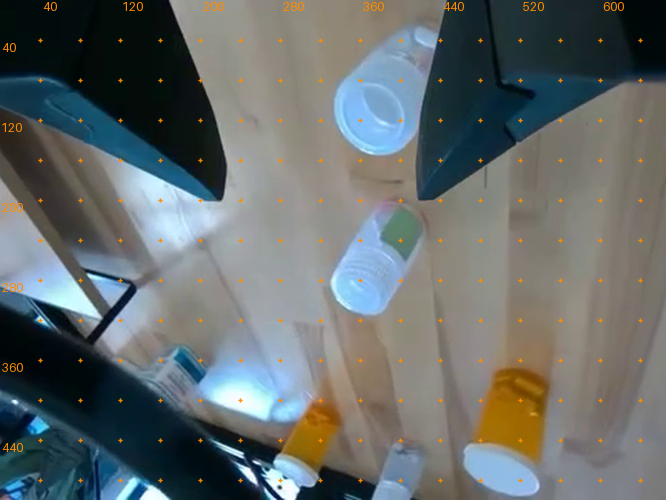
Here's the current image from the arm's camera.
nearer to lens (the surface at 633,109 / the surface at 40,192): surface at 633,109
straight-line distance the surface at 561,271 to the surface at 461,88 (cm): 20.5
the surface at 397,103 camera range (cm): 15.8
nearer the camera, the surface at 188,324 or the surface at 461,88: surface at 461,88
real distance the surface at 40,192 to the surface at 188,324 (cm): 19.5
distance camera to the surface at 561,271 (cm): 24.2
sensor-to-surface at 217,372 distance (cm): 54.5
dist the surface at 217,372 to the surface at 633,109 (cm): 49.4
